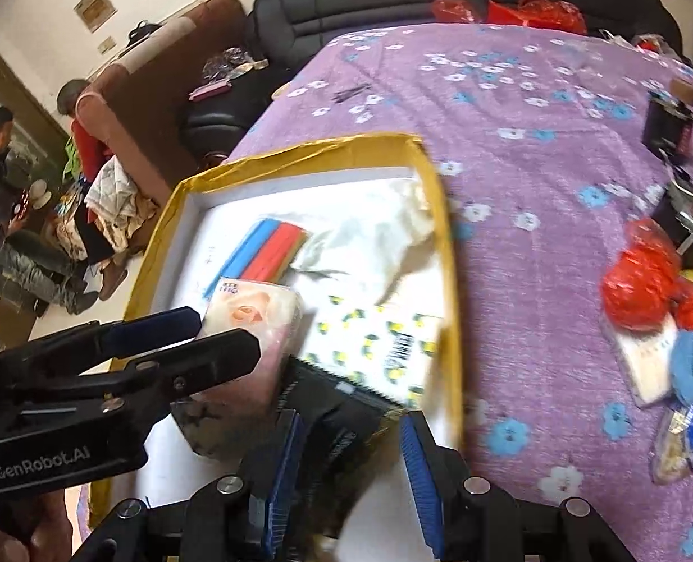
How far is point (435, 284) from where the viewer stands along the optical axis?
22.2 centimetres

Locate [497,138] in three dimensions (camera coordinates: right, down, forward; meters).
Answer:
(0.141, -0.140, 0.288)

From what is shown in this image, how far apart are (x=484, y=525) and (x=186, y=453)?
0.696 feet

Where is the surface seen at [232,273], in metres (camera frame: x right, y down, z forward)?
(-0.084, -0.007, 0.246)

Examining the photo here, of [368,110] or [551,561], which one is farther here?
[368,110]

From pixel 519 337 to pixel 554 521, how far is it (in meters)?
0.146

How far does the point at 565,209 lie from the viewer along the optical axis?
22.7 cm

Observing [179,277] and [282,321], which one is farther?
[179,277]

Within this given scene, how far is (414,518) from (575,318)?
15.6 centimetres

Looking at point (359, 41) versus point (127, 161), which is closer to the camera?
point (359, 41)

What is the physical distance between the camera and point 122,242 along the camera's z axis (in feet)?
4.953

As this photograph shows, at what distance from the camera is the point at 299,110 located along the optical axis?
40.9 cm

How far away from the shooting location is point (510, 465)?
0.152m

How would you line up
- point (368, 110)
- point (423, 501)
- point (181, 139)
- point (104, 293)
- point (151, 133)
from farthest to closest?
point (104, 293), point (181, 139), point (151, 133), point (368, 110), point (423, 501)

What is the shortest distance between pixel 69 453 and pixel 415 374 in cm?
15.5

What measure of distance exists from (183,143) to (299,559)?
56.72 inches

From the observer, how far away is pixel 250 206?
0.312 metres

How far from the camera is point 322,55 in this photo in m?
0.524

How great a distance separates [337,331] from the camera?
0.632 ft

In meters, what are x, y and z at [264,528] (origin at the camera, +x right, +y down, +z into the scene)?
(-0.018, 0.054, 0.060)

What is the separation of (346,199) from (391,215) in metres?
0.075

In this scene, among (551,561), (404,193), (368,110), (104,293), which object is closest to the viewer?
(551,561)

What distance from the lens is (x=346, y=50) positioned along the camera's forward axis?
1.673ft
